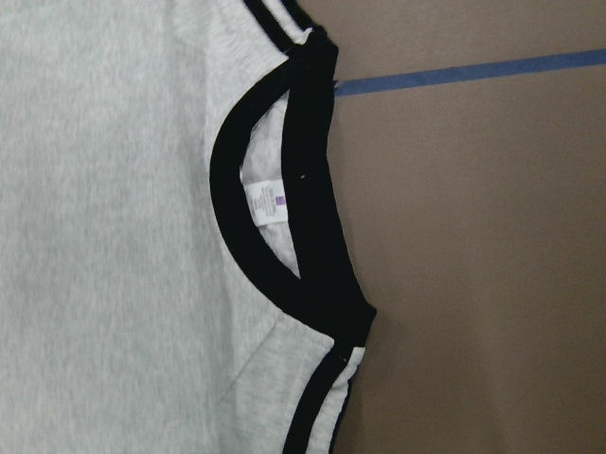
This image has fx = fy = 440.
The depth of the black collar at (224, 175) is 26.0 cm.
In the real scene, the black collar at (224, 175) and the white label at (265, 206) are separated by 3.2 cm, point to point.
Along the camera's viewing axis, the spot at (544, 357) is 22.7 cm out.
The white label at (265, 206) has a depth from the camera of 25.4 cm.
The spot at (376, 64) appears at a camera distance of 27.3 cm.
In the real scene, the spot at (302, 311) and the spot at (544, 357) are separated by 12.8 cm, point to point.
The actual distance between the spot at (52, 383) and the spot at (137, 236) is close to 9.2 cm.
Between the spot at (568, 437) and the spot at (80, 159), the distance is 31.2 cm.
